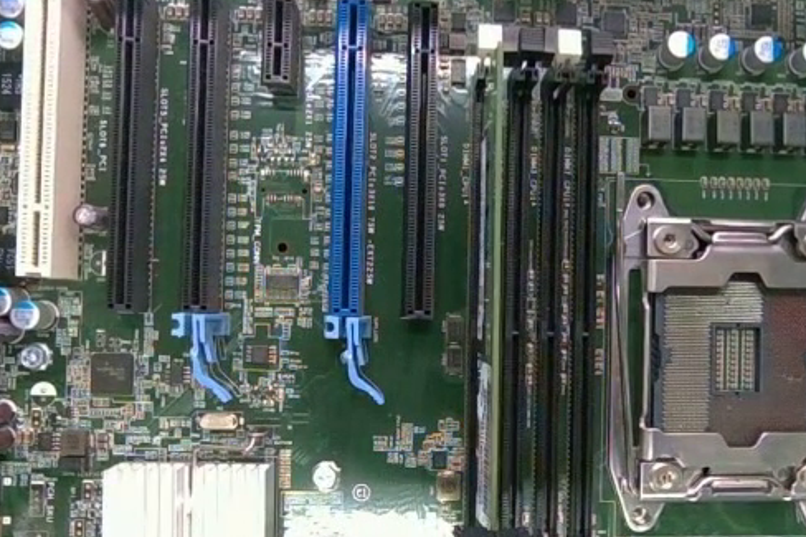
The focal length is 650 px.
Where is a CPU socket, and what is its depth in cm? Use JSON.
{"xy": [737, 372], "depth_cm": 19.7}
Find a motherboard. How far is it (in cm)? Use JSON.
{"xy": [377, 232], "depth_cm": 19.3}
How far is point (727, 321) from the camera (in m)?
0.196
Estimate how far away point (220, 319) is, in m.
0.185
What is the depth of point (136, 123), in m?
0.184
